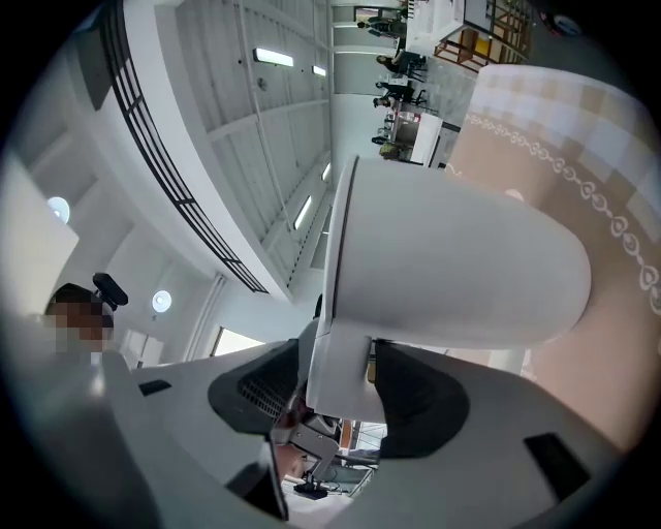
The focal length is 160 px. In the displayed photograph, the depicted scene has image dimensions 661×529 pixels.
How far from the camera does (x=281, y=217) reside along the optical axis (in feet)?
10.38

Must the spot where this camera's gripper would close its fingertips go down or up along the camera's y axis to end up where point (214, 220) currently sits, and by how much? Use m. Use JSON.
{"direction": "up", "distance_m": 0.654}

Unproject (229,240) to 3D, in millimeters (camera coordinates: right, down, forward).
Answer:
(-1598, -376, 2157)

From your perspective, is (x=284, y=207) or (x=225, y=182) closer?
(x=225, y=182)

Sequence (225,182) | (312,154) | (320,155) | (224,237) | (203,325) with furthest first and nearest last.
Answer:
1. (320,155)
2. (312,154)
3. (203,325)
4. (224,237)
5. (225,182)

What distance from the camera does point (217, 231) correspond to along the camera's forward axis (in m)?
2.18

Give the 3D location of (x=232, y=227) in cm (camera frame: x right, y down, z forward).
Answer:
(-132.2, -48.5, 183.7)

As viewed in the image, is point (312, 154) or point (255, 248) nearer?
point (255, 248)

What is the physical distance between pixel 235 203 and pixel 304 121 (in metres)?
3.24

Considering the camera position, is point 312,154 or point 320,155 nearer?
point 312,154

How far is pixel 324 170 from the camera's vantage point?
16.757 ft

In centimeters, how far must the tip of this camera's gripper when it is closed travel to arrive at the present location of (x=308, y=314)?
421.4

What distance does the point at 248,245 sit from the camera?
2.13 meters

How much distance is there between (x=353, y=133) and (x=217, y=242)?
5.39 meters

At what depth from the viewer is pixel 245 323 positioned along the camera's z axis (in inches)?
151.14

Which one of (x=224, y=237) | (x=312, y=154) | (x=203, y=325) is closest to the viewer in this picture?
(x=224, y=237)

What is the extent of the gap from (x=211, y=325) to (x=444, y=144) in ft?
18.96

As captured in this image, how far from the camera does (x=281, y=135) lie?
251.8cm

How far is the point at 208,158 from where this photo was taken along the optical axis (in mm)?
1108

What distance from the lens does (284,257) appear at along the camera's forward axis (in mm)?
3801

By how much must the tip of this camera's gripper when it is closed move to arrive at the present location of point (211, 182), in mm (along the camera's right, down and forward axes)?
(-1233, -892, 1142)

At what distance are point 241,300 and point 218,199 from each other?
3.46 metres

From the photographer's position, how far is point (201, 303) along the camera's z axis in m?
3.55

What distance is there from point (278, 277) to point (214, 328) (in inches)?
109.87

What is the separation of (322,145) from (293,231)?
3.52 metres

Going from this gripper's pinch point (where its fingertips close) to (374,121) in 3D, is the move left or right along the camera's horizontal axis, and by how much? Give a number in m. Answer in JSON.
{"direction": "right", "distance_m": 1.376}

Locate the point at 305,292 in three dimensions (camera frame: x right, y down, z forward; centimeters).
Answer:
(-77.4, 80.8, 432.1)
